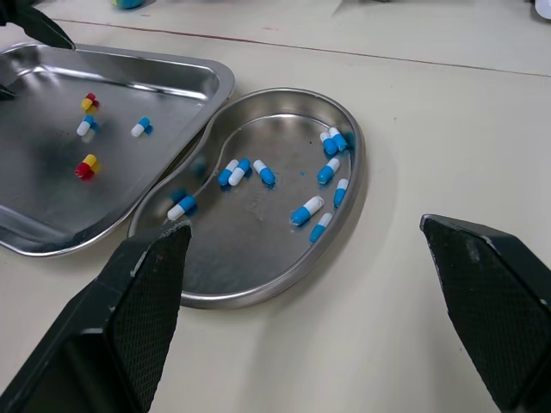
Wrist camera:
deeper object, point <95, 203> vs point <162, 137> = point <162, 137>
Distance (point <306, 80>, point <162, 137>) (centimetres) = 13.4
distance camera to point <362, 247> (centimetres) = 18.4
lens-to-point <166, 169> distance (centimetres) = 21.9
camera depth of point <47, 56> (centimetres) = 37.2
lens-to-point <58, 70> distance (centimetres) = 37.2
